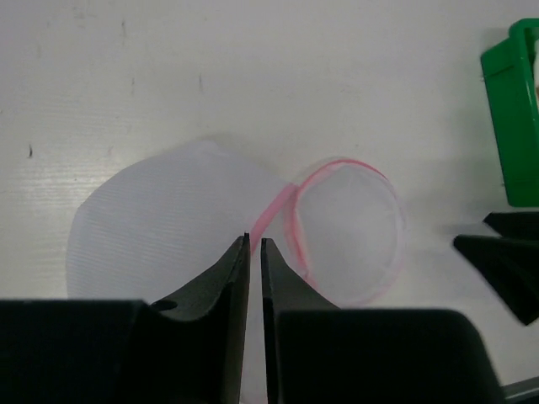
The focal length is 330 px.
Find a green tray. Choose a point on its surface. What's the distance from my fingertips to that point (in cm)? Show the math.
Where the fingertips would meet: pixel (255, 243), depth ≈ 14.9 cm
Green tray: pixel (508, 62), depth ≈ 41.6 cm
Forward = object depth - fingertip depth = 41.6 - 14.9 = 26.7 cm
Right of the fingertips ≈ 31.2 cm
Down from the fingertips ≈ -19.8 cm
Total distance = √(forward² + right² + down²) = √(26.7² + 31.2² + (-19.8)²) = 45.6 cm
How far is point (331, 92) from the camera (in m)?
0.38
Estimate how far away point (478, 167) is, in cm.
44.5
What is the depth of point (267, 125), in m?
0.35
